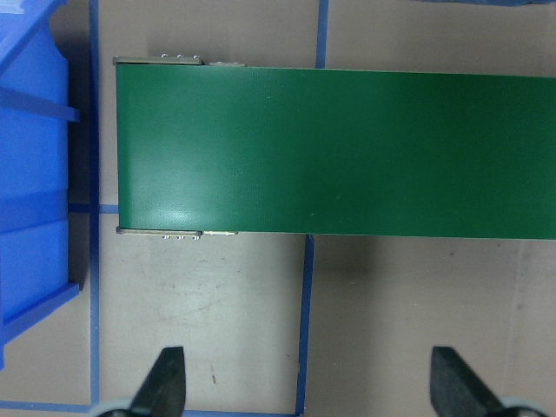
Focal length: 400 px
<question>Which one's nearer, point [456, 279] or point [214, 159]?</question>
<answer>point [214, 159]</answer>
<question>From where this photo was taken, how far away is point [340, 199], in inches?</question>
<answer>14.9</answer>
<question>Give me the range from the camera to point [248, 49]. Use inches.</question>
<answer>16.8</answer>
